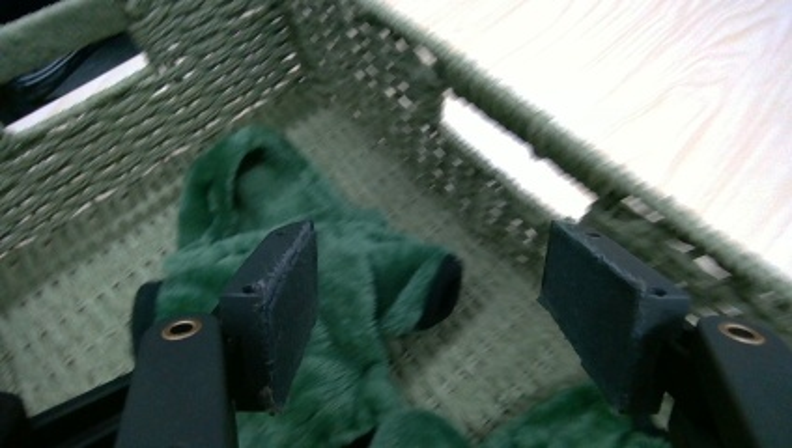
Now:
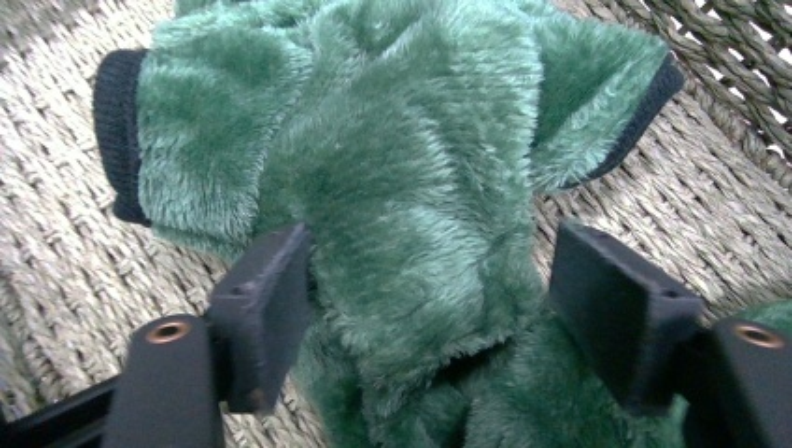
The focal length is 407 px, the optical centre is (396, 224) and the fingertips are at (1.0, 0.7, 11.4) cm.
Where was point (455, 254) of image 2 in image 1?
[337, 381]
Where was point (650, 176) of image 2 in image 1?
[459, 339]
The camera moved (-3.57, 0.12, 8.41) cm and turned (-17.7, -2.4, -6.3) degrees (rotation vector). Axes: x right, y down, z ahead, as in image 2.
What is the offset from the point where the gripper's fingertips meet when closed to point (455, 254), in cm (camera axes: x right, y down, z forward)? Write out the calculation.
Match in image 1: (337, 381)
Lens distortion: small
Corrected for the turn = (337, 381) rotated by (17.7, 2.4, 6.3) degrees = (349, 242)
Shift in x = 349 - 455 = -106 px
Pixels from centre = 349 - 396 = -47 px
Depth = (focal length × move right - pixels from centre × move ahead) / shift = (407 × (-3.57) - (-47) × 8.41) / (-106) = (-1452.99 - (-395.27)) / (-106) = -1057.72 / (-106) = 10.0 cm
Right of the camera = (x - centre x) × depth / focal length = (455 - 396) × 10.0 / 407 = 1.4 cm
Down from the camera = (y - centre y) × depth / focal length = (254 - 224) × 10.0 / 407 = 0.7 cm
Offset = (right, down, depth) - fingertips = (1.4, 0.7, 10.0) - (1.0, 0.7, 11.4) = (0.4, 0.0, -1.4) cm
If I closed now, would that point be between the fingertips? yes
